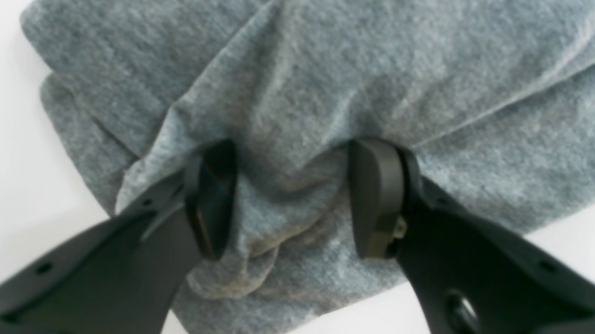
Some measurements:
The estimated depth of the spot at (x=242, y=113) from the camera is 4.1 in.
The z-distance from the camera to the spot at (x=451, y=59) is 3.5 in.
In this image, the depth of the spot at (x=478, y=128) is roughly 4.5 in.
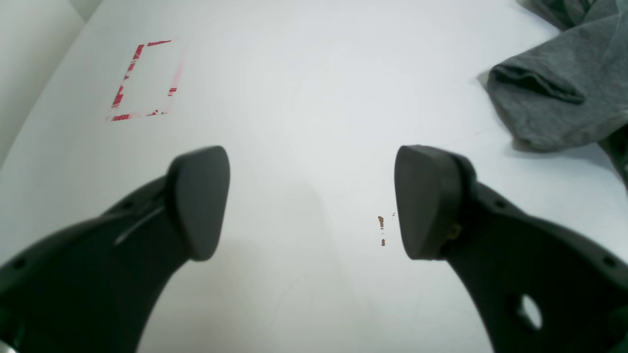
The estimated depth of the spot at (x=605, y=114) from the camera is 8.2 in.
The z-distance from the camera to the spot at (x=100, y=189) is 10.6 in.
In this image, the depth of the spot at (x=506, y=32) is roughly 11.0 in.
